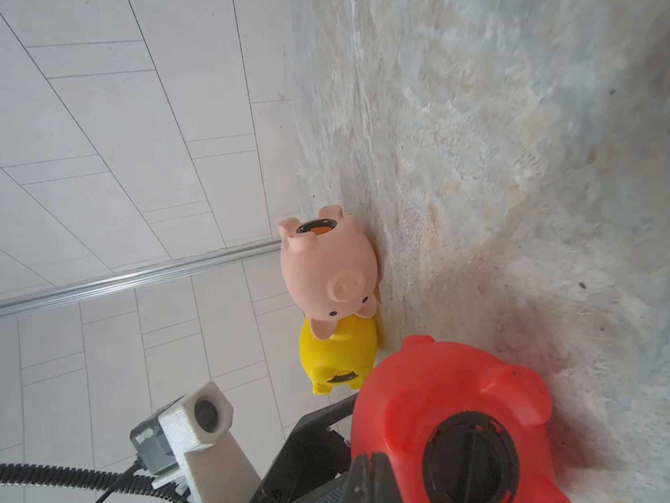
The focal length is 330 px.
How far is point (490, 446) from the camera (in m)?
0.137
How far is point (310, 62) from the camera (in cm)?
41.6
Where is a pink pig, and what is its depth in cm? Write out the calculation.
Position in the image: (327, 253)
Opposite edges: (288, 288), (371, 246)
Size in pixels = √((371 - 288)² + (288 - 246)²) = 93 px
True size ≈ 9.5 cm
Distance from the camera = focal length × true size / size in pixels = 330 × 9.5 / 93 = 33.7 cm
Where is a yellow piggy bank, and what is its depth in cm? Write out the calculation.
Position in the image: (337, 360)
Opposite edges: (300, 357), (376, 352)
Size in pixels = √((376 - 300)² + (357 - 352)²) = 76 px
True size ≈ 9.2 cm
Distance from the camera = focal length × true size / size in pixels = 330 × 9.2 / 76 = 39.9 cm
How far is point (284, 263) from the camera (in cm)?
34.3
